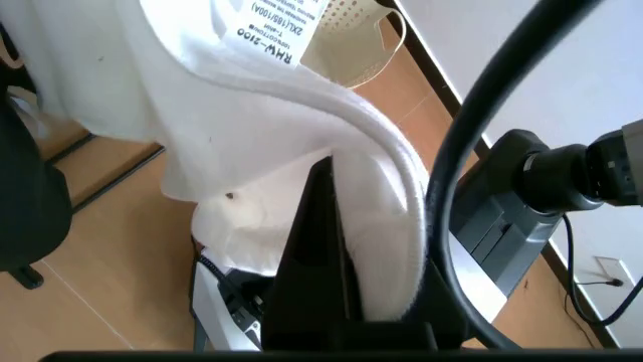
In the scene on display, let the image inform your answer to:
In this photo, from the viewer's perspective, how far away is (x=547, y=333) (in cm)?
178.2

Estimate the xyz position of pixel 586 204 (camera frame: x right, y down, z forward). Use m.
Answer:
(0.319, 0.030, 0.388)

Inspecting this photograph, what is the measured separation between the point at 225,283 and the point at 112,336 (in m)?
0.47

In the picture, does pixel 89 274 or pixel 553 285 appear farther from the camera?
pixel 553 285

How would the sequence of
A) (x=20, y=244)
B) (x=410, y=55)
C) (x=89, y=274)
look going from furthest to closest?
(x=410, y=55) > (x=89, y=274) > (x=20, y=244)

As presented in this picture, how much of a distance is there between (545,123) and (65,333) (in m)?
1.91

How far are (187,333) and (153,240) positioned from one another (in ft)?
1.11

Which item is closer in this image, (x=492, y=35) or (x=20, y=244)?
(x=20, y=244)

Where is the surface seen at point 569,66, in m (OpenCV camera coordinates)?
(0.891, -0.401, 1.160)

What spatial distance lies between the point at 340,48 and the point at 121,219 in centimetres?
104.2

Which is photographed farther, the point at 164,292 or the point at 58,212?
the point at 164,292

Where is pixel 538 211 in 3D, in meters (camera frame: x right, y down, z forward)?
(0.299, 0.044, 0.445)

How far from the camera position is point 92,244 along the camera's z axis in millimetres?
1063

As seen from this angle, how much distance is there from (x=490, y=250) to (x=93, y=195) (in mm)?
1163

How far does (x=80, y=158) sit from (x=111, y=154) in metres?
0.09

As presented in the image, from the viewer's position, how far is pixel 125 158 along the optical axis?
112.1cm

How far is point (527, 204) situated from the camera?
1.459 feet

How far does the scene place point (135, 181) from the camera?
1125 mm

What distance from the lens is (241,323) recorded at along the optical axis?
3.109ft

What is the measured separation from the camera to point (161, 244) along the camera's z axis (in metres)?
1.13

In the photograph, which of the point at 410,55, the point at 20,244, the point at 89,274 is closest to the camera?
the point at 20,244

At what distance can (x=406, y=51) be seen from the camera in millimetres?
1602

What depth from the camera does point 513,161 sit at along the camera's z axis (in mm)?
456
